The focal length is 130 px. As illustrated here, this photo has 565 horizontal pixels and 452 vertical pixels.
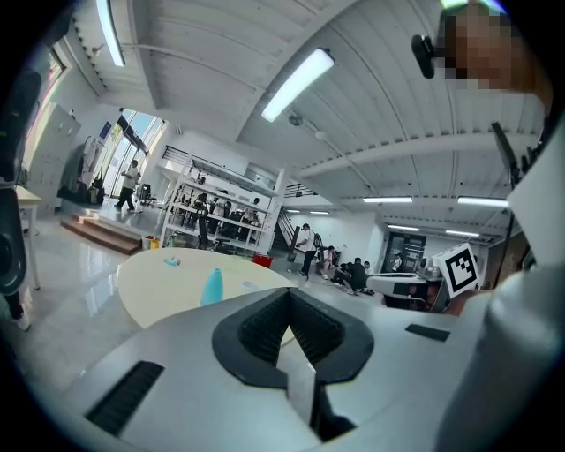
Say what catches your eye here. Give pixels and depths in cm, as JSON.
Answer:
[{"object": "teal container", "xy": [213, 287], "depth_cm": 42.5}]

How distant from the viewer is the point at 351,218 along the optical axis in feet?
16.667

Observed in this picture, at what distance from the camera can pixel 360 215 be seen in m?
4.825

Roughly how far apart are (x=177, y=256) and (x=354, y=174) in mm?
3511

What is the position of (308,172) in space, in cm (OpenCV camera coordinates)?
(60.6, -132.7, 326.3)

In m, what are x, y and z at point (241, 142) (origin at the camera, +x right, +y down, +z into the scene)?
(-0.993, -1.870, 2.689)

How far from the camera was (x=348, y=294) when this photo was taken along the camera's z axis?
309.0 cm

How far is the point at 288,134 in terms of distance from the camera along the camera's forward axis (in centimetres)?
229.1

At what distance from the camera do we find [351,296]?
2971 mm

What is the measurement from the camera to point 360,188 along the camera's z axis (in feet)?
11.252

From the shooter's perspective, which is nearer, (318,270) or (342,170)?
(342,170)

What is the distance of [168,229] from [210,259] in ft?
6.282

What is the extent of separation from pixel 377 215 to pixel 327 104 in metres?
4.460

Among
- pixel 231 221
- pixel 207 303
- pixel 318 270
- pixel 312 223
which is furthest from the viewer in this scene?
pixel 312 223

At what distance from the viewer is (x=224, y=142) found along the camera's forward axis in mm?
2581

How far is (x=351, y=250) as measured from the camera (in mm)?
4865

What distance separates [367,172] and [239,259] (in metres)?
3.083

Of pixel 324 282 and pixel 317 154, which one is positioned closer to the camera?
pixel 317 154
